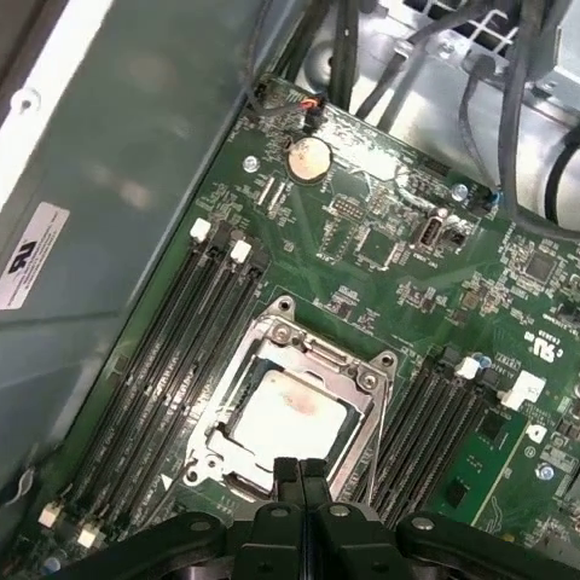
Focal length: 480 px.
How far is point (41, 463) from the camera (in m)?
0.23
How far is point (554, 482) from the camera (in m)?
0.23
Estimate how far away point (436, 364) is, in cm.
21.8
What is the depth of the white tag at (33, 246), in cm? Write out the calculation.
Real size ≈ 3.0 cm
Endpoints: (2, 309), (54, 206)
Size in the image = √((54 - 2)² + (309 - 206)²) = 115 px
Depth = focal length × real size / size in the image = 480 × 3.0 / 115 = 12.5 cm
